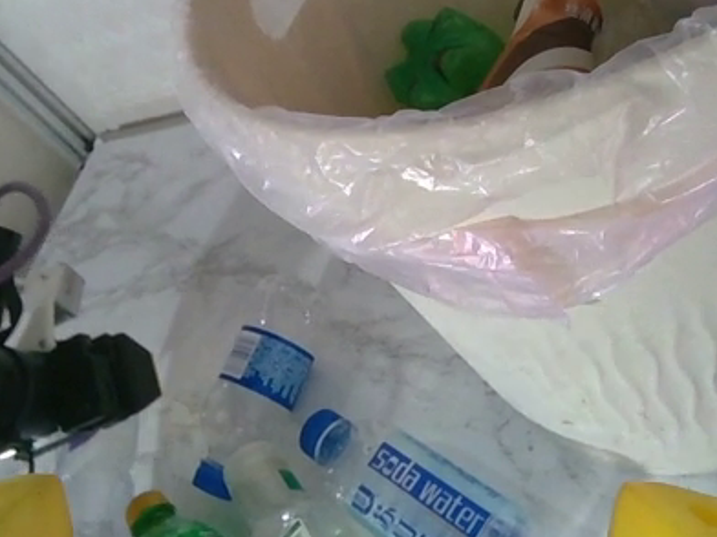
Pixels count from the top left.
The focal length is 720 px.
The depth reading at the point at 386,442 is 41.0 cm.
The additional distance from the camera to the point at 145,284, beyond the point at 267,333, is 18.7 cm.
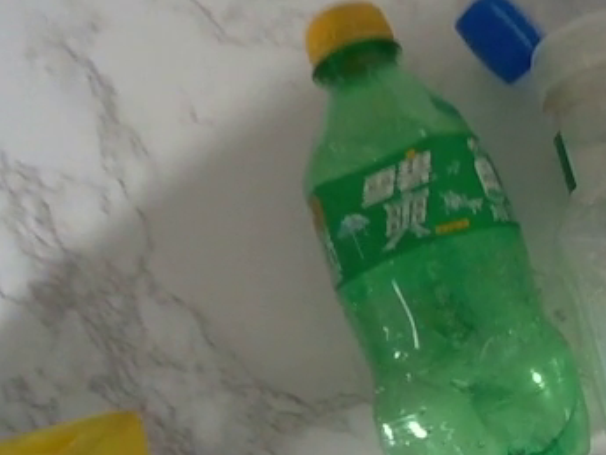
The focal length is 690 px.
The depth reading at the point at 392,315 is 19.2 cm.
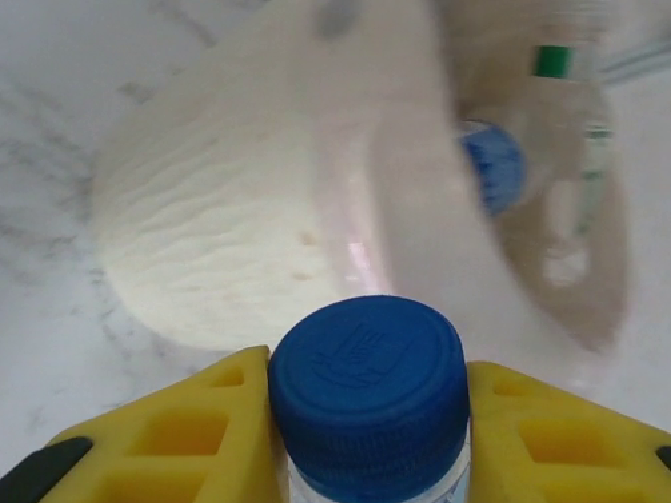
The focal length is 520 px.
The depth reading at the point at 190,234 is 29.2 cm.
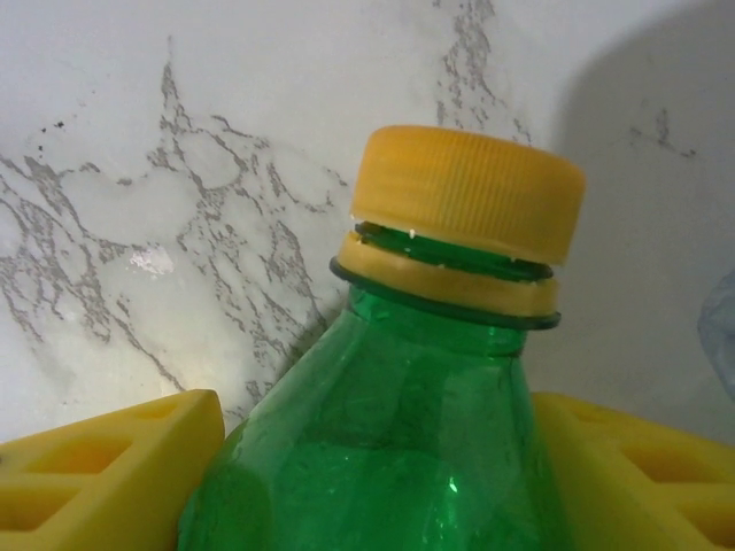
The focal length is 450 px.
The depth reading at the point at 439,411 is 6.7 cm.
